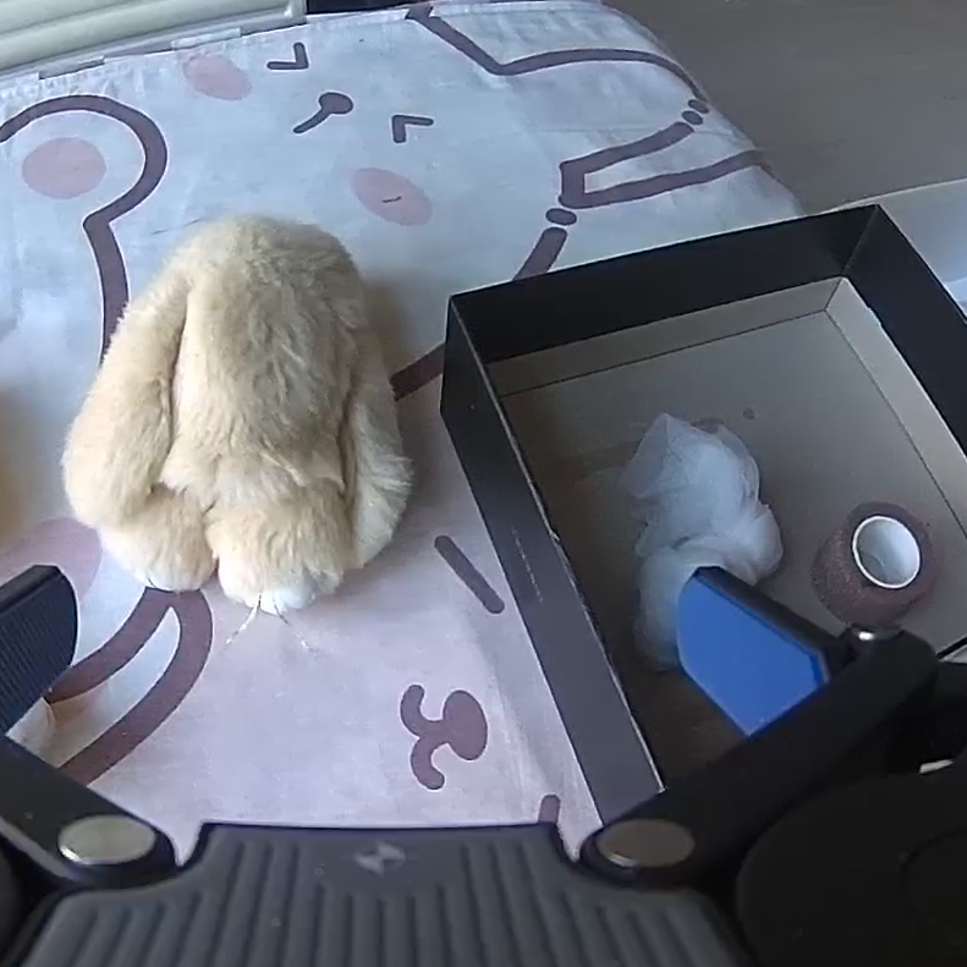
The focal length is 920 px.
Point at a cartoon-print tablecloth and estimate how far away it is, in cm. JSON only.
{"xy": [256, 131], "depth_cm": 48.2}
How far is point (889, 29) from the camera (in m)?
0.887
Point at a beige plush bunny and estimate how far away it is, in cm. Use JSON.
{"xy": [246, 412], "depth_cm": 29.6}
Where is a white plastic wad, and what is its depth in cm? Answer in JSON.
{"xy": [696, 498], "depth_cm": 30.7}
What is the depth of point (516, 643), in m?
0.313
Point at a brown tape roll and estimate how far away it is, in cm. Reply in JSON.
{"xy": [875, 558], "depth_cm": 31.0}
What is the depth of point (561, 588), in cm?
26.7
